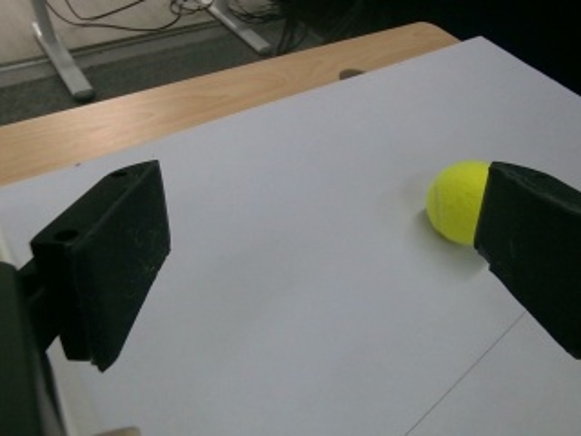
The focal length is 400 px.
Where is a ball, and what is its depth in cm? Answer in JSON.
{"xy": [456, 198], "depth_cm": 29.3}
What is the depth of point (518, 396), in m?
0.254
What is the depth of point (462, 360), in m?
0.264
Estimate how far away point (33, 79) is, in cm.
144.3
